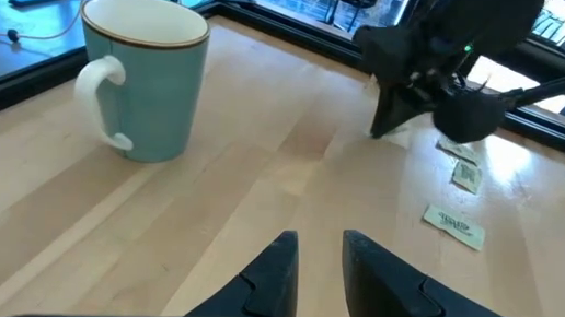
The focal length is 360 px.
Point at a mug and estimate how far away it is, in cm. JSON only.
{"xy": [147, 34], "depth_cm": 25.3}
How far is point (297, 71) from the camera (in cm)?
55.4
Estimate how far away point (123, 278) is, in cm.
24.2
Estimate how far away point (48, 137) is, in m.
0.321
